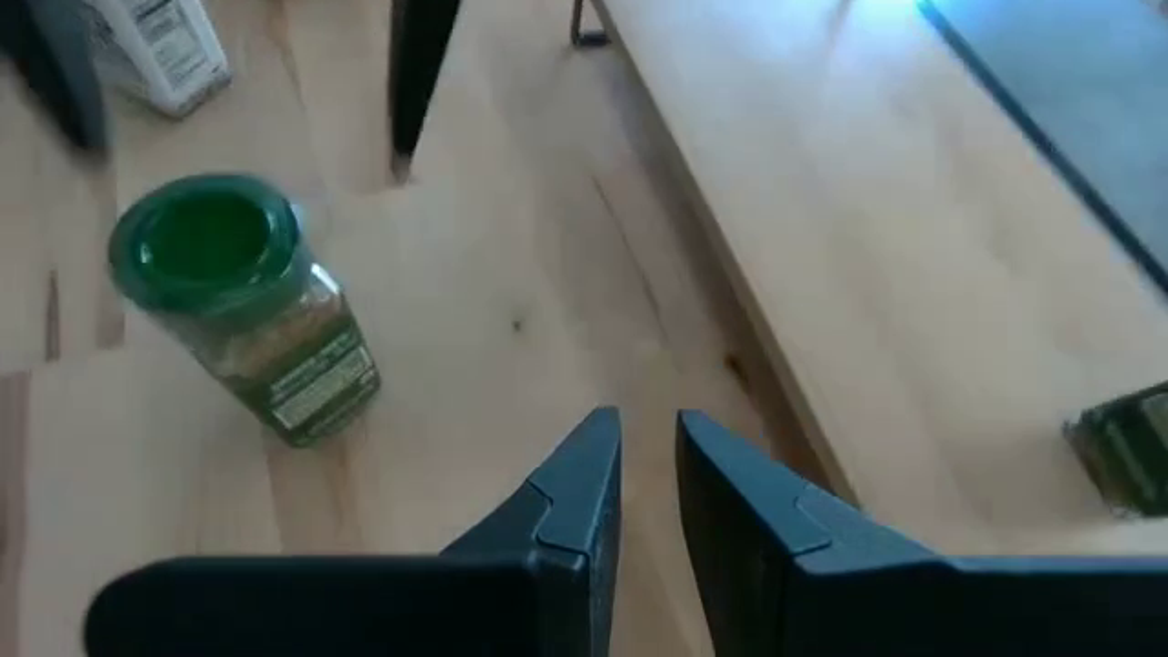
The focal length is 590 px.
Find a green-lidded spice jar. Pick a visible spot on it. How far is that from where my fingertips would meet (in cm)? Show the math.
Where the fingertips would meet: at (651, 432), depth ≈ 10.9 cm
Green-lidded spice jar: at (216, 267), depth ≈ 15.7 cm
Forward = object depth − fingertip depth = 15.7 − 10.9 = 4.8 cm
Right of the fingertips ≈ -11.2 cm
Down from the fingertips ≈ -3.6 cm
Straight-line distance = √(forward² + right² + down²) = √(4.8² + (-11.2)² + (-3.6)²) = 12.7 cm
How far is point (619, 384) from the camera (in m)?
0.265
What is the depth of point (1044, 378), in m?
0.247
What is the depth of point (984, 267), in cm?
27.0
